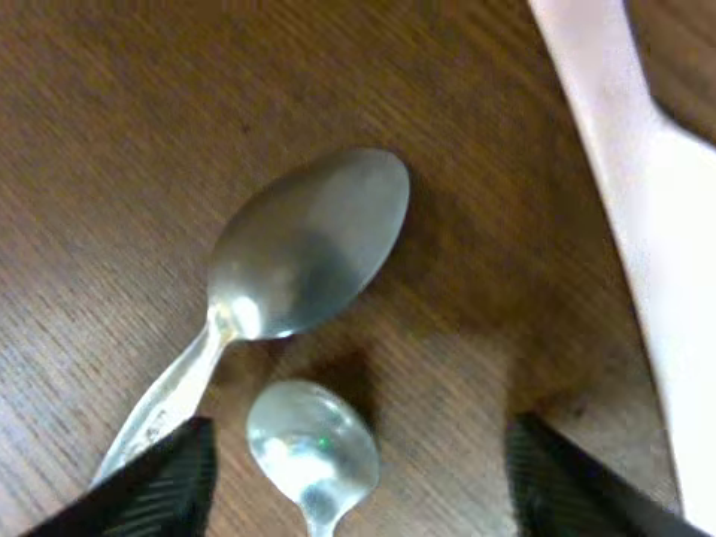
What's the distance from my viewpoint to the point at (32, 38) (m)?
0.109 m or so.
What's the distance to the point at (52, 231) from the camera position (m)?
Estimated at 0.114 m.
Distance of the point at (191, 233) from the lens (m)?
0.106 m or so.
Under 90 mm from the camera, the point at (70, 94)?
No
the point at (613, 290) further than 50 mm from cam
Yes
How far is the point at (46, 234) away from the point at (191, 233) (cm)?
Straight line: 3.8 cm.
